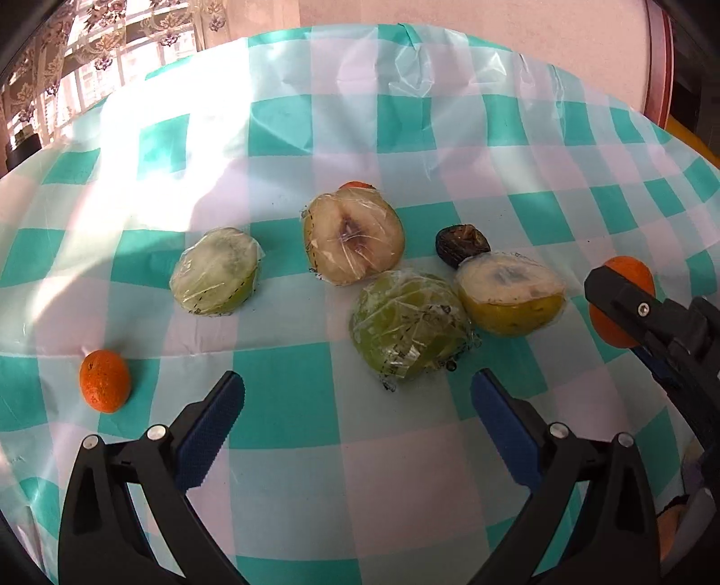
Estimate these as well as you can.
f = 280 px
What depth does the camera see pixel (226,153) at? approx. 19.0 centimetres
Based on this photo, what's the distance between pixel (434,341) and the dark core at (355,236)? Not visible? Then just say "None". approx. 8.1 centimetres
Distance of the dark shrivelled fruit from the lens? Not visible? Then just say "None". approx. 17.0 centimetres
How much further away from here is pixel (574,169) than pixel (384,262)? approx. 4.6 centimetres
